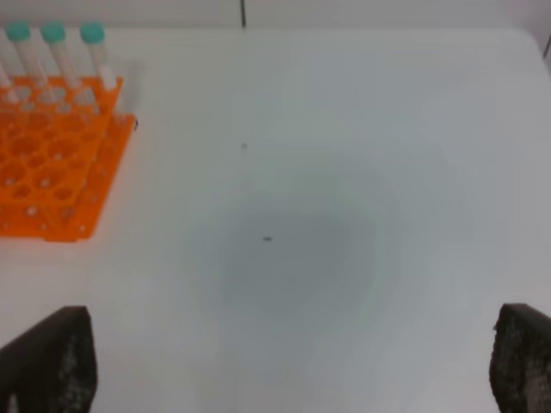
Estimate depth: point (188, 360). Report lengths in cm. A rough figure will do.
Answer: 40 centimetres
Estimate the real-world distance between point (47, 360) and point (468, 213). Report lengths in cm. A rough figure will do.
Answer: 45 centimetres
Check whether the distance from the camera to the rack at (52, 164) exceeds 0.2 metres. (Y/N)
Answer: Y
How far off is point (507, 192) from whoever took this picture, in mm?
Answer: 504 millimetres
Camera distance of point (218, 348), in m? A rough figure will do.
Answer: 0.40 metres
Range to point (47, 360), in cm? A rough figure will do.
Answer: 9 centimetres
